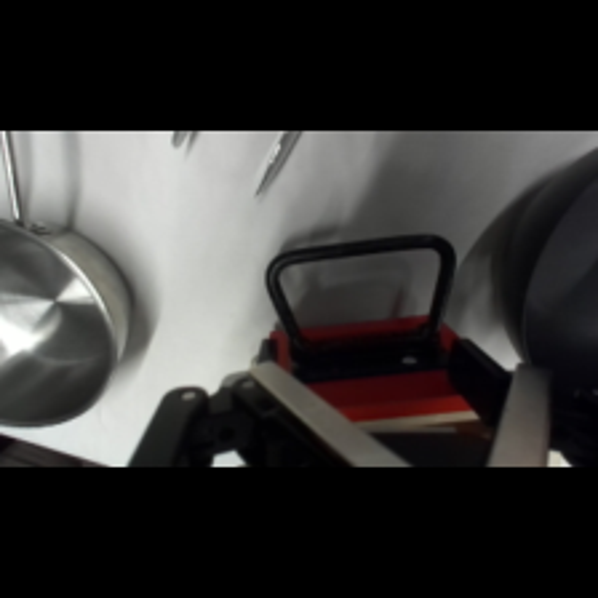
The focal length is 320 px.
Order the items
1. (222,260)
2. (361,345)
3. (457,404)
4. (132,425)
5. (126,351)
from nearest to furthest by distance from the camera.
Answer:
(457,404)
(361,345)
(222,260)
(126,351)
(132,425)

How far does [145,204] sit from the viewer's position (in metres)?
0.20

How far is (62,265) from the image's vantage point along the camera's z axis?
214 mm

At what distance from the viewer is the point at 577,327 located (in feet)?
0.78

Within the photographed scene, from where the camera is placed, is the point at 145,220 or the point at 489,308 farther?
the point at 489,308

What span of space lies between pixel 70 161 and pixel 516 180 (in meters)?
0.28

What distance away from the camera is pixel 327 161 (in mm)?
197

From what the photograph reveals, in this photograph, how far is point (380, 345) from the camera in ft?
0.56

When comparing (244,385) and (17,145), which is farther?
(17,145)

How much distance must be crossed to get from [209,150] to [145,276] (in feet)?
0.30

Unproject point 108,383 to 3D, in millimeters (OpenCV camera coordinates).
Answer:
(-111, 47, 187)

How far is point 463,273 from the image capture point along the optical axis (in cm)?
22.4

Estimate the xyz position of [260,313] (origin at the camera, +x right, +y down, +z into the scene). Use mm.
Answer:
(-28, 8, 229)

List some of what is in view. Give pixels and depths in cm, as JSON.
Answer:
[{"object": "white table", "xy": [201, 254], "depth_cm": 21.4}, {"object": "steel bowl", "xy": [46, 335], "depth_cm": 23.0}, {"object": "drawer", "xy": [367, 367], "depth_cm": 16.8}]

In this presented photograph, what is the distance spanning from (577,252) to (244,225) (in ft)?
0.74

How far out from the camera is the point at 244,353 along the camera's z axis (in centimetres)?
24.0

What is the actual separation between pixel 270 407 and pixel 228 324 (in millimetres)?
141

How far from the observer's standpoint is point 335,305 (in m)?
0.23
